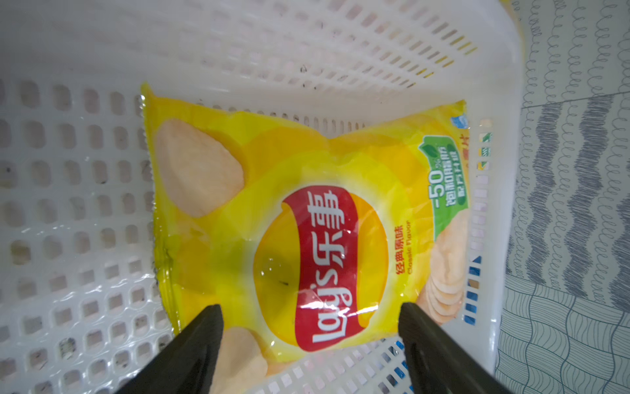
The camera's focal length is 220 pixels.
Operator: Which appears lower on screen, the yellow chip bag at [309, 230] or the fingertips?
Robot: In the photo, the fingertips appear lower than the yellow chip bag at [309, 230].
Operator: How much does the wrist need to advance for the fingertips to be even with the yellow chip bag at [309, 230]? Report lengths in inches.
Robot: Estimated 0.8 inches.
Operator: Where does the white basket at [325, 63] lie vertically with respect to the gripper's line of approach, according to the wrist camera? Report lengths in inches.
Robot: Nudge it 3.6 inches up.
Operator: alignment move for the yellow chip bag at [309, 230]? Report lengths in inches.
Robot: It needs 0.0 inches left and 1.1 inches up.
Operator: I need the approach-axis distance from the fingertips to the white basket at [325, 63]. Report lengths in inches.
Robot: That'd be 3.6 inches.
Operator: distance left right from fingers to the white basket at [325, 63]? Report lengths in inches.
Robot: Should be 0.3 inches right.
